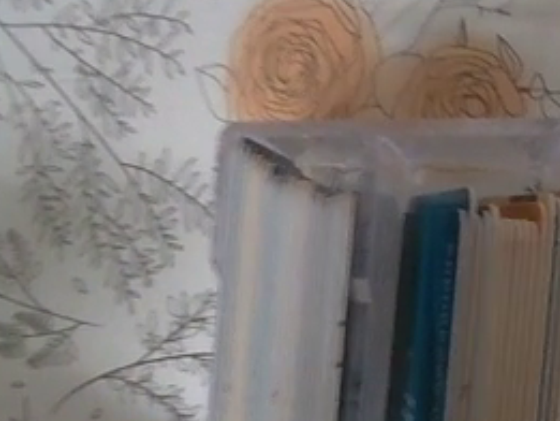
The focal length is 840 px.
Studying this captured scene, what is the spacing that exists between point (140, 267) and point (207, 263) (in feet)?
0.070

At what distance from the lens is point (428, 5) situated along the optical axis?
177 mm

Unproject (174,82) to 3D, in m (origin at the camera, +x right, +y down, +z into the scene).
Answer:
(-0.025, -0.031, 0.215)

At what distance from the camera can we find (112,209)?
22.5cm

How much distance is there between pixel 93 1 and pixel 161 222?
6.4 cm

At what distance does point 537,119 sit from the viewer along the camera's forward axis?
158mm

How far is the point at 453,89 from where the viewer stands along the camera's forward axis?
17.2 centimetres

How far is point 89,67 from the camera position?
0.762 ft

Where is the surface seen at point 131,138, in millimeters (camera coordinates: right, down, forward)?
(-37, -18, 222)

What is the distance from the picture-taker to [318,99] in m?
0.191

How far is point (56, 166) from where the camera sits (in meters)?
0.237

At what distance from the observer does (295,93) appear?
7.66 inches

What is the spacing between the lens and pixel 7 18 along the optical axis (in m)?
0.252

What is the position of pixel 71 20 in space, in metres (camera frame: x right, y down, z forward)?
(-0.055, -0.051, 0.237)
